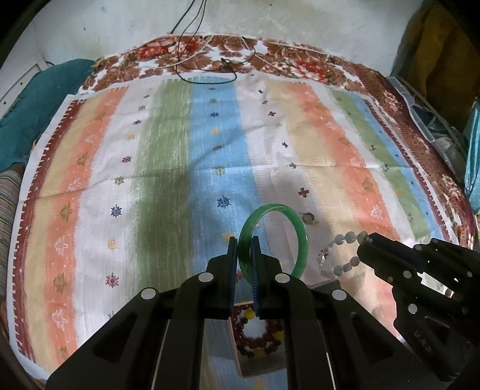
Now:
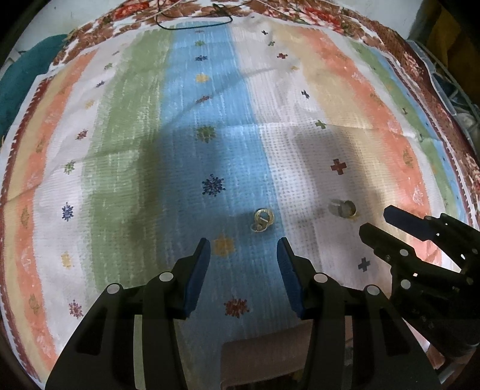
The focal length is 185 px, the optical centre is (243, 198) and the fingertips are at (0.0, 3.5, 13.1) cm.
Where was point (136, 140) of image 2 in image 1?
[172, 170]
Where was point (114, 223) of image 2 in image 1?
[157, 221]
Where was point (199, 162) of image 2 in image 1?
[215, 188]
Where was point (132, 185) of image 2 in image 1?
[171, 199]
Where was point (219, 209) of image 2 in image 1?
[227, 216]
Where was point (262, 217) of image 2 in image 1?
[252, 222]
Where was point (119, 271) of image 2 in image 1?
[158, 251]
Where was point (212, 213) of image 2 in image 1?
[222, 218]
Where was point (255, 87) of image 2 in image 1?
[251, 140]
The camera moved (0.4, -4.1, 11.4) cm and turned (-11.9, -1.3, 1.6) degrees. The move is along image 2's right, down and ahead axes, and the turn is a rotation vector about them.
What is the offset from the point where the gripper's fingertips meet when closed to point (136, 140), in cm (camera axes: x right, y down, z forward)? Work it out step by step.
Same point in image 1: (172, 170)
Lens distortion: too large to triangulate
Depth ≈ 18.0 cm
Right of the camera ≈ -12.3 cm
Down from the camera ≈ -6.6 cm
Offset = (right, down, depth) - fingertips = (-12.3, -6.6, 18.0) - (0.0, 3.5, 13.1) = (-12.3, -10.1, 4.9) cm
Is that point where the fingertips would close? no
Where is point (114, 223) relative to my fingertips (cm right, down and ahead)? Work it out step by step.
Same point in image 1: (157, 221)
Lens distortion: too large to triangulate
Depth ≈ 15.0 cm
Right of the camera ≈ -12.8 cm
Down from the camera ≈ 2.5 cm
Offset = (right, down, depth) - fingertips = (-12.8, 2.5, 15.0) - (0.0, 3.5, 13.1) = (-12.8, -1.0, 1.9) cm
Is that point where the fingertips would close? no
